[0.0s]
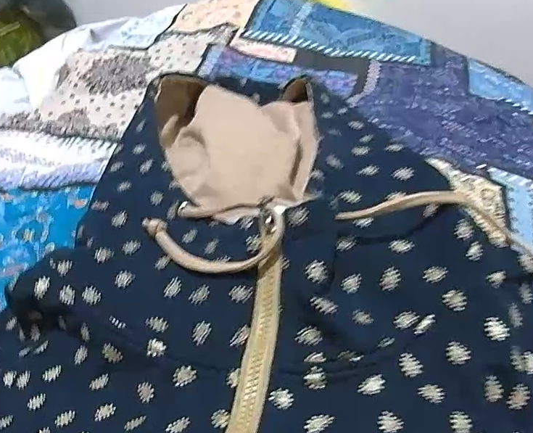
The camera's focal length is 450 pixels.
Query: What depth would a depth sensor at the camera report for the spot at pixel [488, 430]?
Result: 17.1 cm
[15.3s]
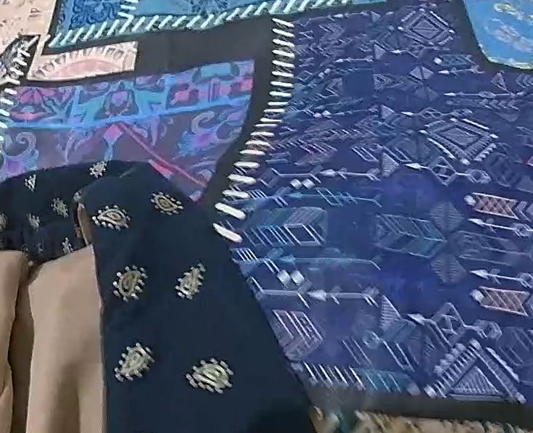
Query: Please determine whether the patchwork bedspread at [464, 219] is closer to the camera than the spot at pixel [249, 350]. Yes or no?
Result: No
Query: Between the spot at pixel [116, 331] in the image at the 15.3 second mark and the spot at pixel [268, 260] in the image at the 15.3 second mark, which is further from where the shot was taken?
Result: The spot at pixel [268, 260] in the image at the 15.3 second mark
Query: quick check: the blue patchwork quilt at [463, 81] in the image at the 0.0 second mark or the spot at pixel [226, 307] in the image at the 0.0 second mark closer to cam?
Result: The spot at pixel [226, 307] in the image at the 0.0 second mark
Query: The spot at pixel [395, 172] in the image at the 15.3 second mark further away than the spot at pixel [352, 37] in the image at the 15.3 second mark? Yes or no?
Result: No
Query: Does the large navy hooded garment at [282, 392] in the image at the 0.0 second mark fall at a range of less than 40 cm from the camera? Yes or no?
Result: Yes
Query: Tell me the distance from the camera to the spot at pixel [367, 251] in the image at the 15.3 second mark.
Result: 15.0 cm
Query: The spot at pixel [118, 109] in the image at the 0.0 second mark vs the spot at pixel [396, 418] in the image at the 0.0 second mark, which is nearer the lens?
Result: The spot at pixel [396, 418] in the image at the 0.0 second mark
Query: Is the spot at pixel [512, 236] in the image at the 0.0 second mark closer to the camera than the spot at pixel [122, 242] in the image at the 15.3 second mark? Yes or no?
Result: No
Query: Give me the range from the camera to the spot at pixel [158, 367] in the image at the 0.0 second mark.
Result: 22.2 cm
